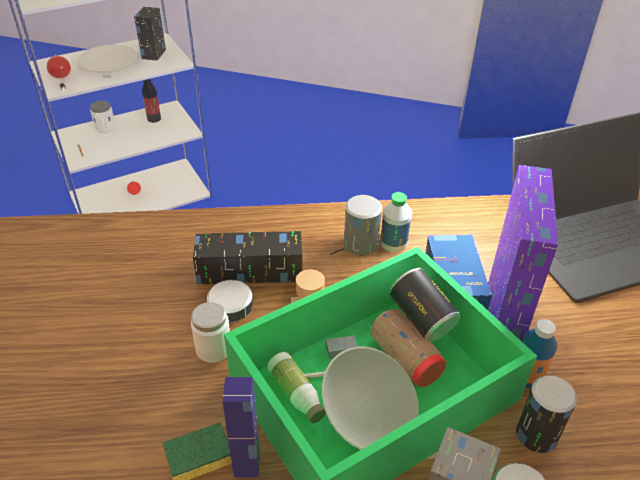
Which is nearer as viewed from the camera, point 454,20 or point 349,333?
point 349,333

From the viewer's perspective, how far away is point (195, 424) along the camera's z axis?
42.08 inches

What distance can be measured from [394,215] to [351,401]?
1.372 feet

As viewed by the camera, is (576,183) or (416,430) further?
(576,183)

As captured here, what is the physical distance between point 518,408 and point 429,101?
269.5 centimetres

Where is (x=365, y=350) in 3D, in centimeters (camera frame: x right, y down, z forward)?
(7.6, 18.5, 109.1)

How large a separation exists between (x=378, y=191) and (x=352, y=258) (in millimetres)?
1640

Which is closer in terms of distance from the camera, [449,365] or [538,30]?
[449,365]

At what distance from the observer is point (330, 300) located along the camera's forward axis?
44.98 inches

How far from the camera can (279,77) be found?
374.1cm

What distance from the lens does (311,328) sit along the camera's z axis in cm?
116.1

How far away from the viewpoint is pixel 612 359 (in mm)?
1178

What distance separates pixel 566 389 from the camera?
0.98 meters

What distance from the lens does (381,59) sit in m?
3.49

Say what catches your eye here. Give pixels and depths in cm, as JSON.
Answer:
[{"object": "block", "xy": [339, 345], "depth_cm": 116.4}, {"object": "jar", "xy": [210, 331], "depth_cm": 110.3}]

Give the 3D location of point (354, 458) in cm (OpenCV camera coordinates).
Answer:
(4.7, 30.0, 89.6)

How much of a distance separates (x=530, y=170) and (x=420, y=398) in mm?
431

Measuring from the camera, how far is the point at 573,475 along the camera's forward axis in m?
1.01
